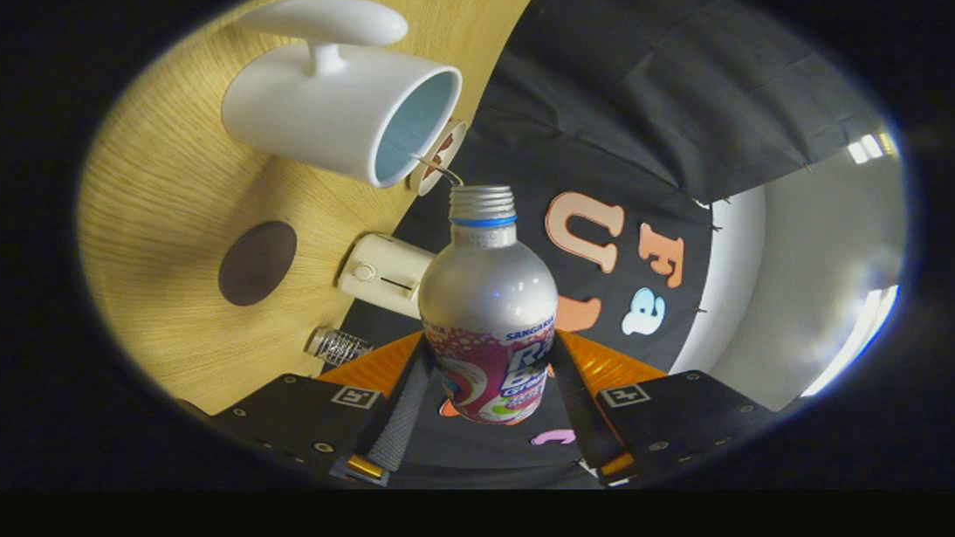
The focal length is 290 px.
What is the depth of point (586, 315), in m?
0.85
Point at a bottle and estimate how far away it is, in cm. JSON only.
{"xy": [489, 289], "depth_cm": 10.6}
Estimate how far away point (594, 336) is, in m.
0.84
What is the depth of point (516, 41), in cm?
60.5
